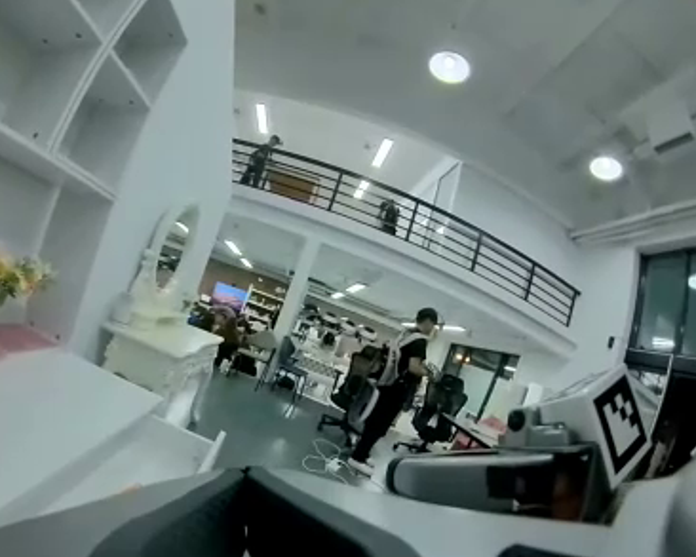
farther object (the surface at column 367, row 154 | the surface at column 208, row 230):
The surface at column 367, row 154.
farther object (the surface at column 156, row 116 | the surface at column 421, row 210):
The surface at column 421, row 210.
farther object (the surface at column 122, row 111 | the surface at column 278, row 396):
The surface at column 278, row 396.
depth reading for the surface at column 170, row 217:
1.43 m.
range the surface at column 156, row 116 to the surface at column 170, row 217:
0.80 m.
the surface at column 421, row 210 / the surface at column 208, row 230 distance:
3.93 m.
